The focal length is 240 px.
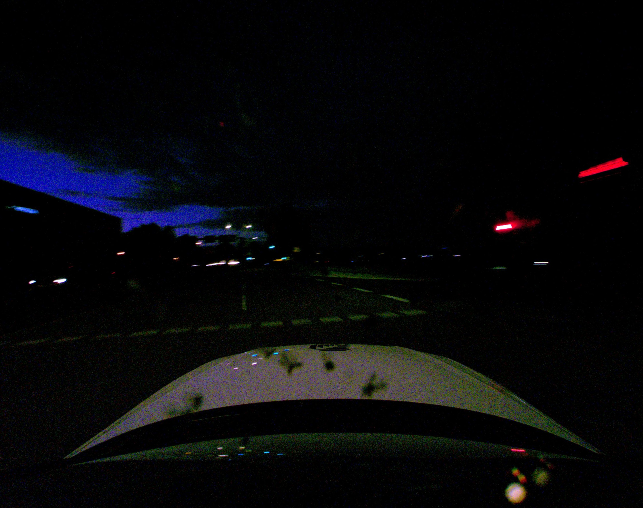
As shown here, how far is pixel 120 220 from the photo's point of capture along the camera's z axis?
229ft

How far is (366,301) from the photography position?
7.60 m

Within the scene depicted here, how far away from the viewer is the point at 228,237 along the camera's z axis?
55051 mm

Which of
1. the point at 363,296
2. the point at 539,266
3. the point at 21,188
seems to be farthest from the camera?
the point at 21,188

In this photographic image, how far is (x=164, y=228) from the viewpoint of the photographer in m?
67.3

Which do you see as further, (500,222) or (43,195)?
(43,195)

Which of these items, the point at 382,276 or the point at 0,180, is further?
the point at 0,180

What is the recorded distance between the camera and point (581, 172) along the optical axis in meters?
4.10

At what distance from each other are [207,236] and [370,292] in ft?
179

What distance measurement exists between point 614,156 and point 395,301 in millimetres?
5412

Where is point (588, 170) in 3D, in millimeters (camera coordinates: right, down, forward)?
(4556, -1410, 4182)

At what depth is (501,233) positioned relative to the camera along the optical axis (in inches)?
480

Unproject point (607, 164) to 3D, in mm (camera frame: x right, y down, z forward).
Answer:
(4529, -1407, 3877)

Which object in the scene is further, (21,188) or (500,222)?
(21,188)

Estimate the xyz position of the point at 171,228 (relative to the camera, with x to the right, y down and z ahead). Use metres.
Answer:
(-43.67, -6.61, 67.78)

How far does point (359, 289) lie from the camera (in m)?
10.7

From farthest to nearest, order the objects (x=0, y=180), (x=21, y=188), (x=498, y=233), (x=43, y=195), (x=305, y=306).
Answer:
(x=43, y=195) > (x=21, y=188) > (x=0, y=180) > (x=498, y=233) > (x=305, y=306)

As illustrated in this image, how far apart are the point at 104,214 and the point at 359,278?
252 feet

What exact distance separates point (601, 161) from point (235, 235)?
58.6 metres

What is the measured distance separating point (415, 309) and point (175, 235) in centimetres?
7656

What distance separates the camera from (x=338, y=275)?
724 inches

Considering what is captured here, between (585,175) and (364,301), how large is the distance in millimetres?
5558

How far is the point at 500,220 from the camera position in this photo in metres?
12.4
